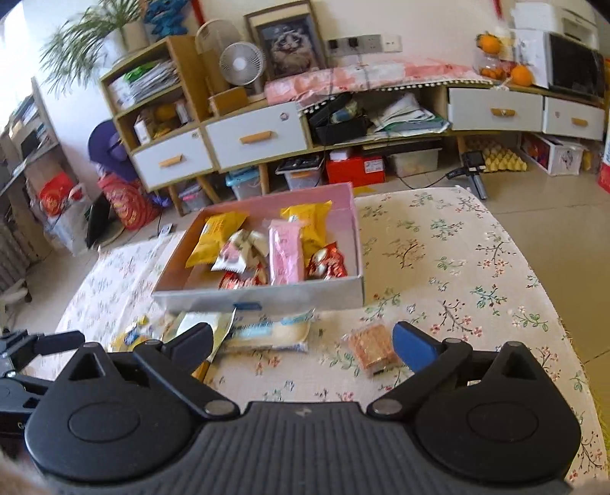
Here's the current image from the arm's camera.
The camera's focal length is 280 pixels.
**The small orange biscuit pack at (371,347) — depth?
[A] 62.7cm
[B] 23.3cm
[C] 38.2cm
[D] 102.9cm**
B

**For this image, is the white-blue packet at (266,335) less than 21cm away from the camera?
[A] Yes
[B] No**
B

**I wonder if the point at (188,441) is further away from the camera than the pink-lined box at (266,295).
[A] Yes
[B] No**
B

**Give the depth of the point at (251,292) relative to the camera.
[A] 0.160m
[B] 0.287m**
B

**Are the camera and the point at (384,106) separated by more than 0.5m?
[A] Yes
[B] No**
A

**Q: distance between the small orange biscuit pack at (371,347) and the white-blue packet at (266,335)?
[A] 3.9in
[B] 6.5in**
A

